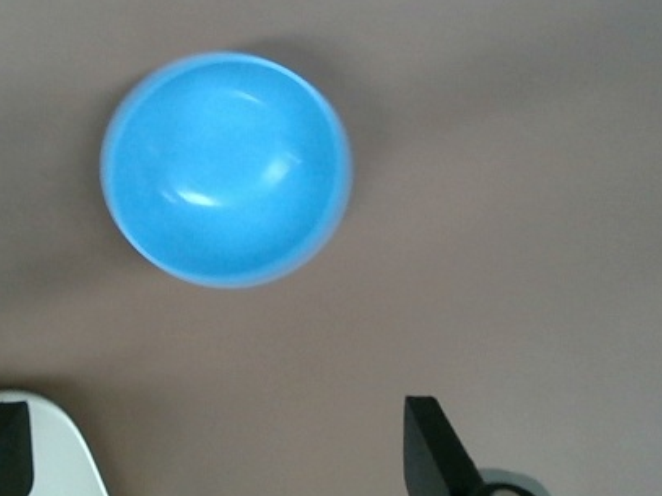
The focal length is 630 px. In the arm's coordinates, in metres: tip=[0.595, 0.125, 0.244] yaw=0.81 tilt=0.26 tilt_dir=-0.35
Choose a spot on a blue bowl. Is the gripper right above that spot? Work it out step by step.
Blue bowl: at (225, 158)
Spot straight below the gripper: (201, 152)
Offset right in the picture ≈ 0.015 m
Offset up in the picture ≈ -0.005 m
Picture right, in the arm's axes = (cos(yaw), sin(yaw)) = (cos(0.81), sin(0.81)) = (0.689, 0.724)
Picture up, in the arm's axes = (-sin(yaw), cos(yaw)) = (-0.724, 0.689)
Move = offset right · picture right + offset up · picture up = 0.015 · (0.689, 0.724) + (-0.005) · (-0.724, 0.689) = (0.014, 0.007) m
Target = tip + move = (0.595, 0.125) + (0.014, 0.007) = (0.609, 0.132) m
Length of the move = √(0.014² + 0.007²) = 0.016 m
Lined up (within 0.02 m)? 0.016 < 0.02, so yes
